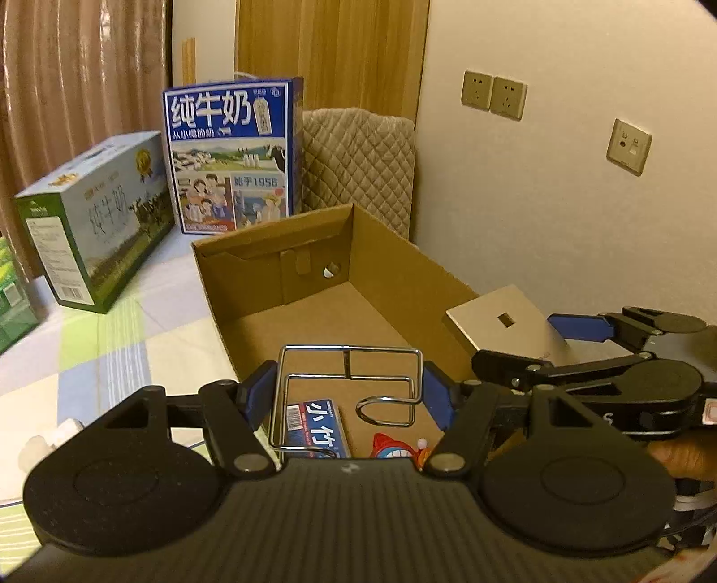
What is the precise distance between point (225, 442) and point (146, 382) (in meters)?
0.350

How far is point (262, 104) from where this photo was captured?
0.440 metres

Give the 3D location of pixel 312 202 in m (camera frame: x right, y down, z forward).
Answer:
(-0.079, -0.172, 0.681)

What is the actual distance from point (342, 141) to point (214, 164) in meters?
0.291

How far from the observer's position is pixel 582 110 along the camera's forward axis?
48.4cm

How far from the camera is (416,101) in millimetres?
794

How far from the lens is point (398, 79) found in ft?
2.366

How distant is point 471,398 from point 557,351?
6.51 inches

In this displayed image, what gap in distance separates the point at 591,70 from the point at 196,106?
2.404 ft

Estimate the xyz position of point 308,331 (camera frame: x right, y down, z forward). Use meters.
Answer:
(-0.052, 0.058, 0.420)

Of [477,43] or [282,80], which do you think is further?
[477,43]

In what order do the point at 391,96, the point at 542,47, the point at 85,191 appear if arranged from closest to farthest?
1. the point at 85,191
2. the point at 542,47
3. the point at 391,96

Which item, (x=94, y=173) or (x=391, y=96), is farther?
(x=391, y=96)

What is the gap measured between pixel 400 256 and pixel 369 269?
0.251 ft

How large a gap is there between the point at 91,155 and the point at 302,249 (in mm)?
386

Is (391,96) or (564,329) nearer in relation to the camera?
(564,329)

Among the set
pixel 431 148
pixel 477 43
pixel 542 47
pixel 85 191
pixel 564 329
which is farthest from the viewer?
pixel 431 148

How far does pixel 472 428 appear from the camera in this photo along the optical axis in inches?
2.85

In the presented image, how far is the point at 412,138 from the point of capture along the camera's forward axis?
77.6cm

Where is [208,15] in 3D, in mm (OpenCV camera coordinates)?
(-331, -631, 538)

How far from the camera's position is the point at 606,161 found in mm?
486

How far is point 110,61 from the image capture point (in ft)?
2.562

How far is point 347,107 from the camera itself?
2.251 feet
